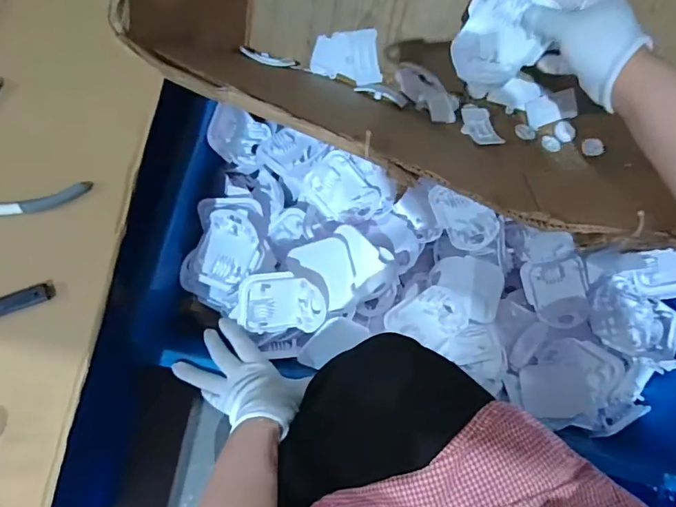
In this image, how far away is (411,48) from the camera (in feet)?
1.904

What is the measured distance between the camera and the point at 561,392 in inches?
26.14

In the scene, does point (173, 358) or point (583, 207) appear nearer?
point (583, 207)

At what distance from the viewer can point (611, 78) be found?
1.186ft

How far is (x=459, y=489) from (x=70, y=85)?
500 mm

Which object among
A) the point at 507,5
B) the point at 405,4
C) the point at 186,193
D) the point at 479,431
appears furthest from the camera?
the point at 186,193

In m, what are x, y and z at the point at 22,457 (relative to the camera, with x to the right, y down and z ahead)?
(-0.275, 0.178, 0.428)

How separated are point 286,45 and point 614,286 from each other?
594mm

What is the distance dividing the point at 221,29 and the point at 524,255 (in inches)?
20.41

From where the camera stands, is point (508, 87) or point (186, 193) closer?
point (508, 87)

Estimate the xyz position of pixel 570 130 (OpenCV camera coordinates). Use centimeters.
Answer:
(30.2, -16.0, 58.0)

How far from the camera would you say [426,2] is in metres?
0.555

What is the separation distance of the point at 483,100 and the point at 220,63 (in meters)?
0.337

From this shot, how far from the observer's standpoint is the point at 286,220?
69.9cm

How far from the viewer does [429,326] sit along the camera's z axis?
2.088ft

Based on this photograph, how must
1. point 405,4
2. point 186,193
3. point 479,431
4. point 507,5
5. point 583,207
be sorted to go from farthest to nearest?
1. point 186,193
2. point 405,4
3. point 583,207
4. point 507,5
5. point 479,431

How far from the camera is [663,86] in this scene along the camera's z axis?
0.340 meters

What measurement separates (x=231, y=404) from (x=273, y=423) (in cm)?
8.5

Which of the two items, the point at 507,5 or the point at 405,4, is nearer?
the point at 507,5

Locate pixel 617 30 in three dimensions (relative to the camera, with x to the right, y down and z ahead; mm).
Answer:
(223, -178, 354)

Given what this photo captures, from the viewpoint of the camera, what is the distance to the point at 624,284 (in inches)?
27.14

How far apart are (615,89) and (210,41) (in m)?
0.455

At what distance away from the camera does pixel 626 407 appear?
2.206 feet
